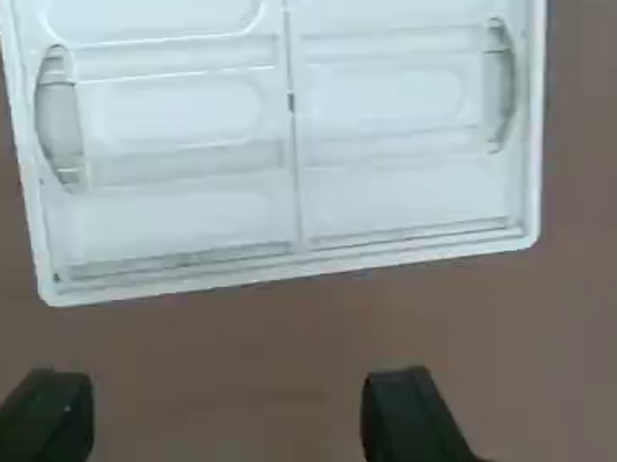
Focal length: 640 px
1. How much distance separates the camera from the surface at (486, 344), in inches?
approximately 24.4 in
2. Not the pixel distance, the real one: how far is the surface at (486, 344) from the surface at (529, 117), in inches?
approximately 8.7 in
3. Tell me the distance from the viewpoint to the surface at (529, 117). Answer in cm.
approximately 53.4 cm
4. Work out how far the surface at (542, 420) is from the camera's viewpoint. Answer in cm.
approximately 65.9 cm
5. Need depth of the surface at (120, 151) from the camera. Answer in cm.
approximately 47.6 cm
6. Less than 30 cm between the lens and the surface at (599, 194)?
no
